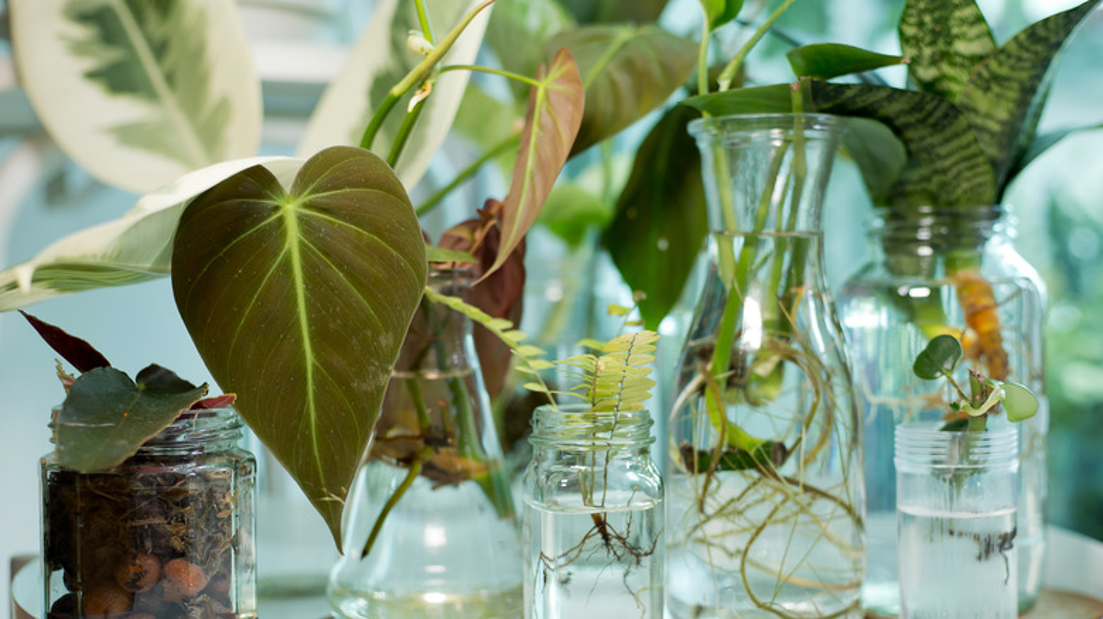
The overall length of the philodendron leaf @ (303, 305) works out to 12 centimetres.
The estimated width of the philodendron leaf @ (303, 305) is 7 centimetres.
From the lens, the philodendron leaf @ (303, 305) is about 43 centimetres away.
